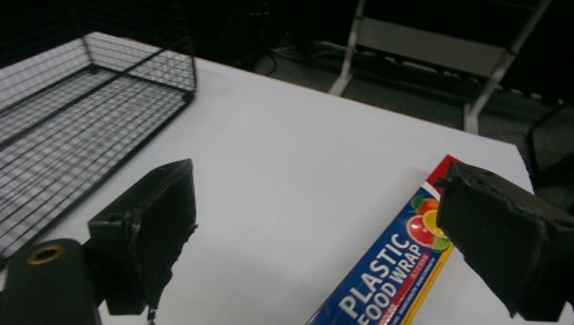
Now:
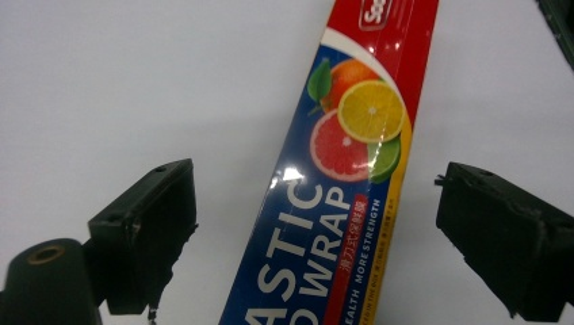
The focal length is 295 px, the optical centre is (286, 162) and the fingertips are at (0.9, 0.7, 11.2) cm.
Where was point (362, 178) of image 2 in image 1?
[429, 247]
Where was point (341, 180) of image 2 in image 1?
[419, 244]
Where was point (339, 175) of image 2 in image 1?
[418, 241]
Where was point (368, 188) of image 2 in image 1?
[431, 253]
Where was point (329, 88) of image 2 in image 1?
[421, 206]
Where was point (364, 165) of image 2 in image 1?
[431, 242]
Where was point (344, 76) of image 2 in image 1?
[430, 204]
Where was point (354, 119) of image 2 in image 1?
[430, 223]
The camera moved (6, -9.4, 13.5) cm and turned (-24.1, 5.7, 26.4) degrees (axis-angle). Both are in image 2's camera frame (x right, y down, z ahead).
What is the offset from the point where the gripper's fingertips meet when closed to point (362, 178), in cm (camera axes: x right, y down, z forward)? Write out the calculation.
Same point in image 1: (429, 247)
Lens distortion: small
Corrected for the turn = (429, 247) rotated by (24.1, -5.7, -26.4) degrees = (390, 60)
Parallax in y = 60 − 178 = -118 px
Pixels from centre = 60 − 162 = -102 px
Depth = (focal length × move down − pixels from centre × move ahead) / parallax = (295 × (-9.4) − (-102) × 13.5) / (-118) = (-2773 − (-1377)) / (-118) = -1396 / (-118) = 11.8 cm
Right of the camera = (x − centre x) × depth / focal length = (362 − 286) × 11.8 / 295 = 3.0 cm
Down from the camera = (y − centre y) × depth / focal length = (178 − 162) × 11.8 / 295 = 0.6 cm
Offset = (right, down, depth) − fingertips = (3.0, 0.6, 11.8) − (0.9, 0.7, 11.2) = (2.1, -0.1, 0.6) cm
Between the fingers? maybe
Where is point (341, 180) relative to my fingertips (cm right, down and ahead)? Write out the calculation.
Same point in image 1: (419, 244)
Lens distortion: small
Corrected for the turn = (419, 244) rotated by (24.1, -5.7, -26.4) degrees = (381, 62)
Parallax in y = 62 − 180 = -118 px
Pixels from centre = 62 − 162 = -100 px
Depth = (focal length × move down − pixels from centre × move ahead) / parallax = (295 × (-9.4) − (-100) × 13.5) / (-118) = (-2773 − (-1350)) / (-118) = -1423 / (-118) = 12.1 cm
Right of the camera = (x − centre x) × depth / focal length = (341 − 286) × 12.1 / 295 = 2.3 cm
Down from the camera = (y − centre y) × depth / focal length = (180 − 162) × 12.1 / 295 = 0.7 cm
Offset = (right, down, depth) − fingertips = (2.3, 0.7, 12.1) − (0.9, 0.7, 11.2) = (1.4, 0.0, 0.9) cm
Between the fingers? maybe
